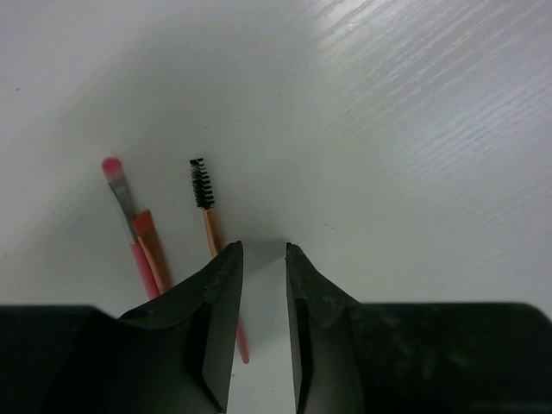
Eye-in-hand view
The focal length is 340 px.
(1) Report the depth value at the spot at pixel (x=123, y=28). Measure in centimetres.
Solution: approximately 11.8 cm
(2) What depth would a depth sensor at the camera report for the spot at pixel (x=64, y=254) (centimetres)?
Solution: approximately 15.8 cm
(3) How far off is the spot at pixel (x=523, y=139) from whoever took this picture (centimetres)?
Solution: approximately 13.5 cm
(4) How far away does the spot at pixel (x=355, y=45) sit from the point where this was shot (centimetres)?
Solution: approximately 12.1 cm
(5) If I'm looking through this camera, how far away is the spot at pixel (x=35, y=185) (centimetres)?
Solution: approximately 14.3 cm
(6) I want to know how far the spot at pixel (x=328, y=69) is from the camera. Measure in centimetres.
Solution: approximately 12.4 cm
